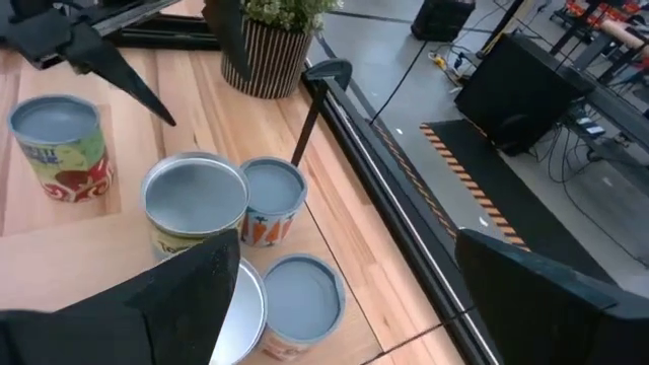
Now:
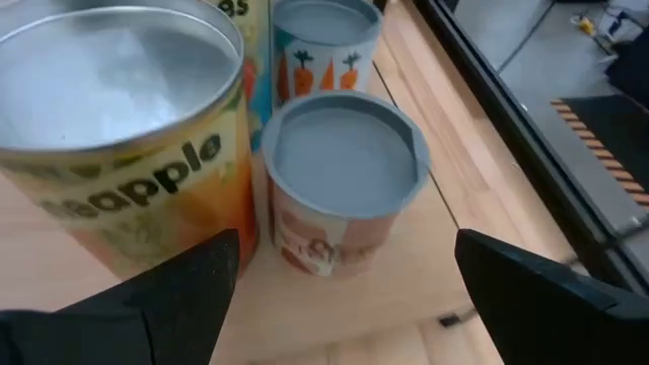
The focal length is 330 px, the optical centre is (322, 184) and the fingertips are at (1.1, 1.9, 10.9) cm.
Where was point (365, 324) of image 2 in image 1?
out of view
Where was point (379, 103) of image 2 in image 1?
[310, 257]
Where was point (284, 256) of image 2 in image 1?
[265, 353]
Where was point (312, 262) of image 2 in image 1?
[284, 356]
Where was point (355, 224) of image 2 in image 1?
[310, 342]
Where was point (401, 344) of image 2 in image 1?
out of view
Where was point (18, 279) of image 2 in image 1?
out of view
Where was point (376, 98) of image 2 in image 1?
[308, 253]
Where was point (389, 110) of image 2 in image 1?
[319, 262]
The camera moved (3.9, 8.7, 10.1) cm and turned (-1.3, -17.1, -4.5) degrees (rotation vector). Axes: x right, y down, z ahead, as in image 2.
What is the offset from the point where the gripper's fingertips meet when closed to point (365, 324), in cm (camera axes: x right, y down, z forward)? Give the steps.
In image 1: out of view, so can't triangulate
Estimated depth ≈ 14.5 cm
Right of the camera = (x - centre x) · depth / focal length = (365 - 322) · 14.5 / 330 = 1.9 cm
Down from the camera = (y - centre y) · depth / focal length = (324 - 184) · 14.5 / 330 = 6.2 cm
From the fingertips = (right, down, depth) - fingertips = (1.9, 6.2, 14.5) - (1.1, 1.9, 10.9) = (0.8, 4.3, 3.6) cm
Between the fingers? no
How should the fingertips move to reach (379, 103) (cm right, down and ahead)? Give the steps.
In image 1: (310, 257)
Lens distortion: small
With the camera's turn undone = (310, 257) rotated by (1.3, 17.1, 4.5) degrees = (405, 254)
Disparity in y = 254 - 103 = 151 px
Pixels from centre = 254 - 184 = 70 px
Depth = (focal length · move down - pixels from centre · move ahead) / disparity = (330 · 8.7 - 70 · 10.1) / 151 = (2871 - 707) / 151 = 2164 / 151 = 14.3 cm
Right of the camera = (x - centre x) · depth / focal length = (379 - 322) · 14.3 / 330 = 2.5 cm
Down from the camera = (y - centre y) · depth / focal length = (103 - 184) · 14.3 / 330 = -3.5 cm
From the fingertips = (right, down, depth) - fingertips = (2.5, -3.5, 14.3) - (1.1, 1.9, 10.9) = (1.4, -5.4, 3.4) cm
Between the fingers? no
